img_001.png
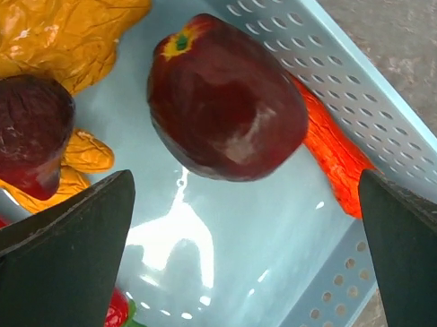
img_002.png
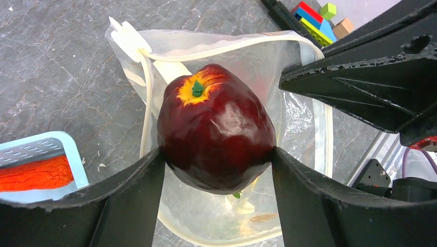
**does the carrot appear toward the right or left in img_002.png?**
Left.

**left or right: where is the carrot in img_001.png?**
Right.

